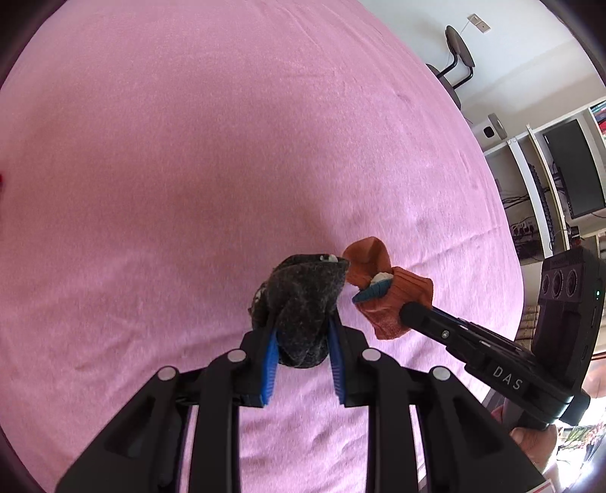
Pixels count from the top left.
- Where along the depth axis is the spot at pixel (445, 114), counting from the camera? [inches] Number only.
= 16
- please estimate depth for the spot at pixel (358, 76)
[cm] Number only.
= 30
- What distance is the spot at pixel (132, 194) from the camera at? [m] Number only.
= 0.15
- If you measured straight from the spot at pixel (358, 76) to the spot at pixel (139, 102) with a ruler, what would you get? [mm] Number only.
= 330
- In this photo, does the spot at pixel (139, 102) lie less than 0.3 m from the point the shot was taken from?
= yes
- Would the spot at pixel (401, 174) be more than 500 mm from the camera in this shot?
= no
